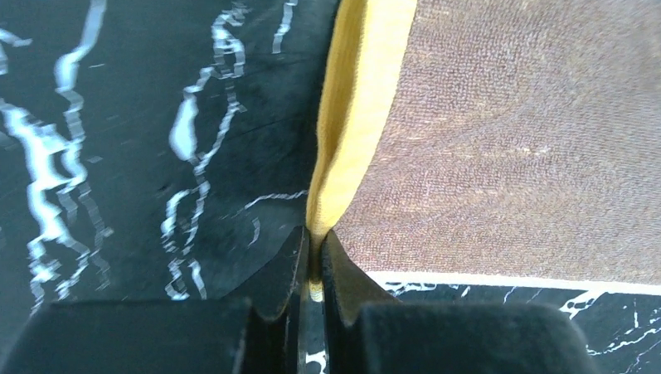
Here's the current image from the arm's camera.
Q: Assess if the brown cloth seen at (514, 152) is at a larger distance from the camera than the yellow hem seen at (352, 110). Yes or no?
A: Yes.
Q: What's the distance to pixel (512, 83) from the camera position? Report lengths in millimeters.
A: 143 millimeters.
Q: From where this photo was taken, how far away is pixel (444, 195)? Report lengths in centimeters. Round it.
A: 17 centimeters.
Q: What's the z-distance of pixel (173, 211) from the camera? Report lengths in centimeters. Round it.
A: 16 centimeters.
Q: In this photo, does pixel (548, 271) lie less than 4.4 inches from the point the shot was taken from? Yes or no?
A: No.
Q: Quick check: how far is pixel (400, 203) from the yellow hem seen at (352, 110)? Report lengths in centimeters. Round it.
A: 6 centimeters.
